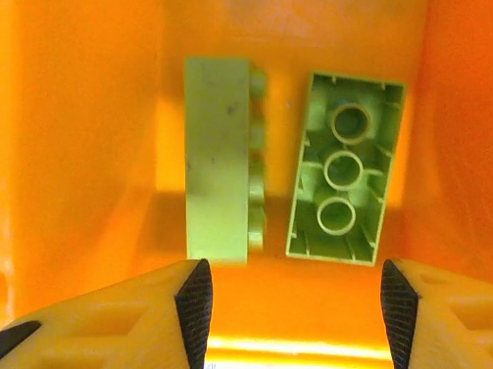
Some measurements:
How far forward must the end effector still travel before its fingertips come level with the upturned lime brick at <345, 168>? ~41 millimetres
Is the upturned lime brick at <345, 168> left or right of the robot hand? right
